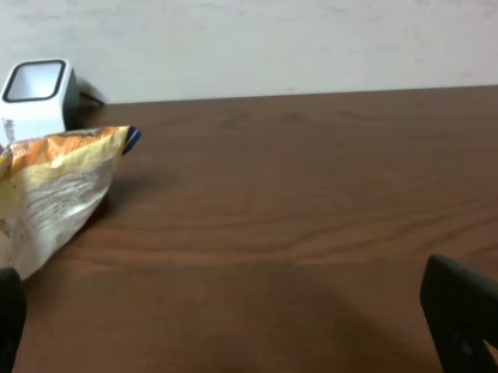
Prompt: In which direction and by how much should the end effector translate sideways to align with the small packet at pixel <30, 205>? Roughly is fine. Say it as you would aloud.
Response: fifteen centimetres to the left

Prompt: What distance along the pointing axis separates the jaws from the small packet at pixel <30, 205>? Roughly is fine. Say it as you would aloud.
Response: nineteen centimetres

